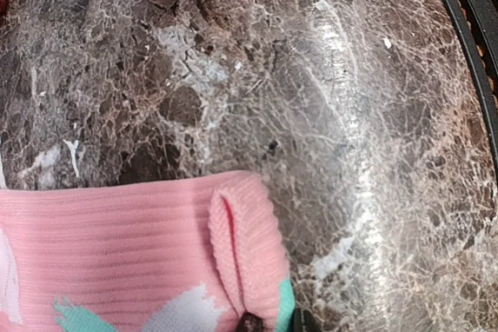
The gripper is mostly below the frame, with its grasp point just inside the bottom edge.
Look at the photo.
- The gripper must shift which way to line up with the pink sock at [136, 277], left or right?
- Left, no doubt.
